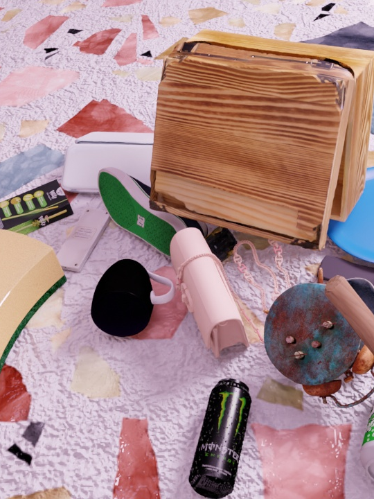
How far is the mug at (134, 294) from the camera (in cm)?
91.6
